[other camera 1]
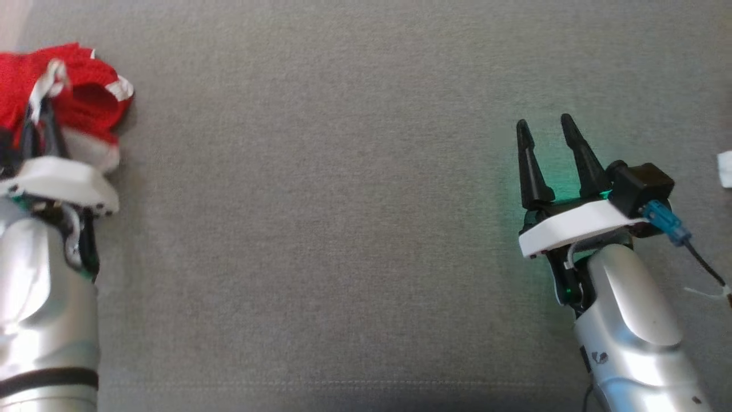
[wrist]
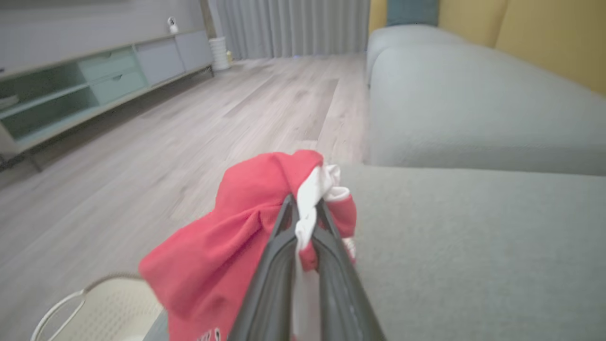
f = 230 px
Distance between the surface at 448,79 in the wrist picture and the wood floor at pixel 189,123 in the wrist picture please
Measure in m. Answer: 1.50 m
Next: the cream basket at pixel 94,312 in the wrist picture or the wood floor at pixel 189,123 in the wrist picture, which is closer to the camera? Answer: the cream basket
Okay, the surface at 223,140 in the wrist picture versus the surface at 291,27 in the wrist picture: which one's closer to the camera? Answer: the surface at 223,140 in the wrist picture
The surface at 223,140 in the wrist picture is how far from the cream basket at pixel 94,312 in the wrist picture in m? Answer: 0.96 m
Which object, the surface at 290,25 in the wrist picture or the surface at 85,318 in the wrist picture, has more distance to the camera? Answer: the surface at 290,25 in the wrist picture
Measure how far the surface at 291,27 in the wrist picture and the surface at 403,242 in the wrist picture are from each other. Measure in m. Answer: 3.62 m
